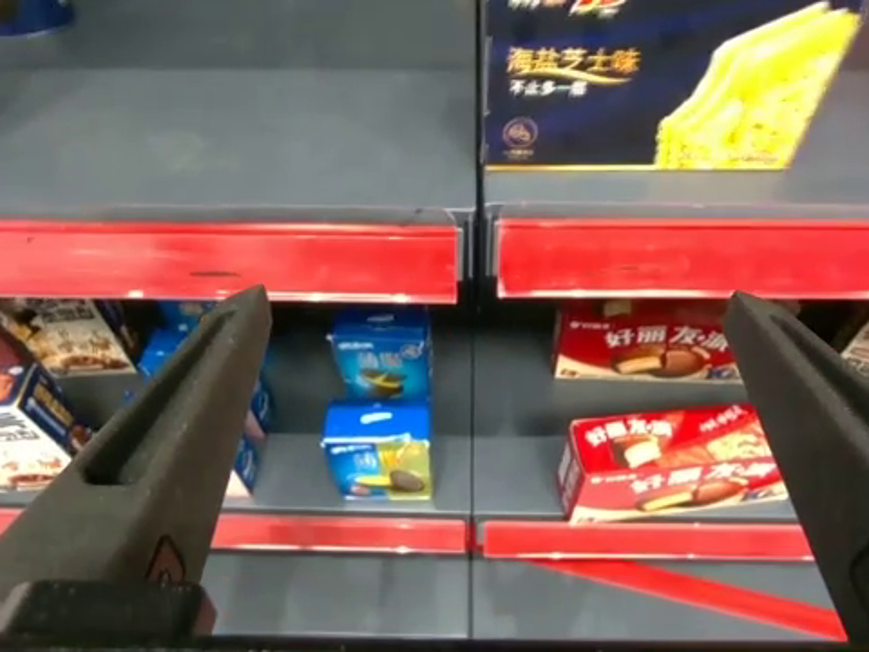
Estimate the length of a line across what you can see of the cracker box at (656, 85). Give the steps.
Real size ~ 14.5 cm
Opposite edges: (486, 85), (828, 85)
Size in pixels = 828 - 486 = 342 px
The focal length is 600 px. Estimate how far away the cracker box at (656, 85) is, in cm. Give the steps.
Depth = focal length * real size / size in pixels = 600 * 14.5 / 342 = 25.4 cm
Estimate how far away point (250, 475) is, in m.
0.557
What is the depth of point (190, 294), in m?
0.285
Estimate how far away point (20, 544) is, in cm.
6.8
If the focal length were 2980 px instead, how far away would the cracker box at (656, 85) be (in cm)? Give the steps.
Depth = focal length * real size / size in pixels = 2980 * 14.5 / 342 = 126.3 cm
